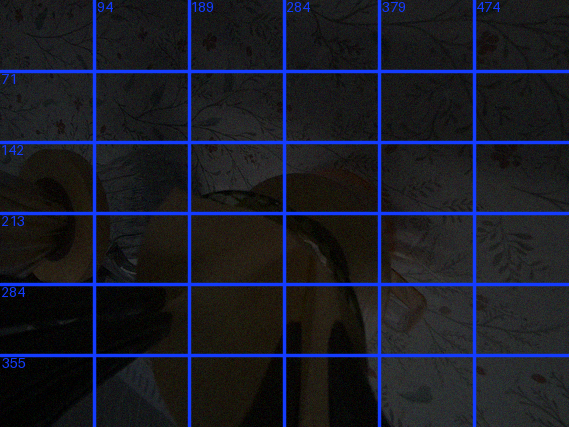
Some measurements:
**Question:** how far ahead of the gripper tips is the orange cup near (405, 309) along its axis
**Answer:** ~2.1 inches

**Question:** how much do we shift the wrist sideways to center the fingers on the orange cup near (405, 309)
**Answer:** 2.2 inches to the right

